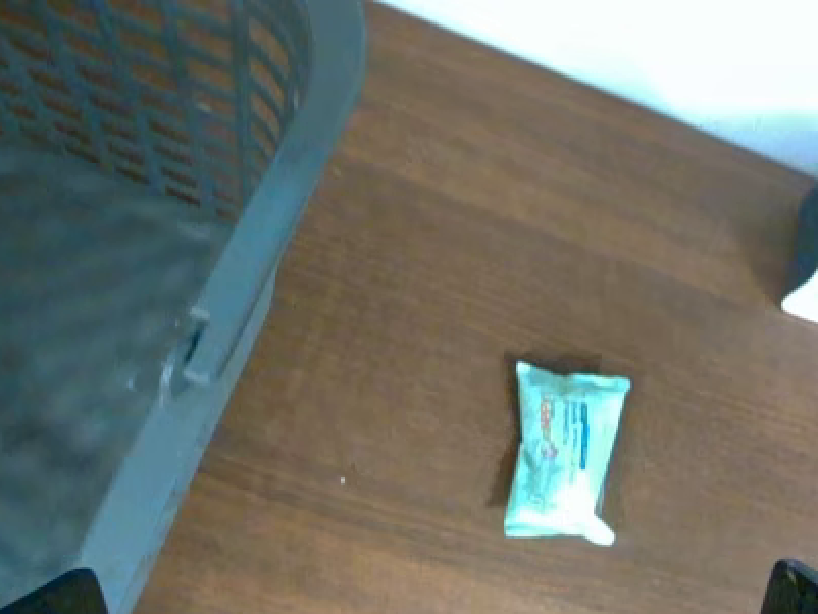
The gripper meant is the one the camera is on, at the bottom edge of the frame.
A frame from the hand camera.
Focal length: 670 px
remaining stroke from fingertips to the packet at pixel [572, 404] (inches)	14.1
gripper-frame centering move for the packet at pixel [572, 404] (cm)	right: 9.7 and down: 16.7
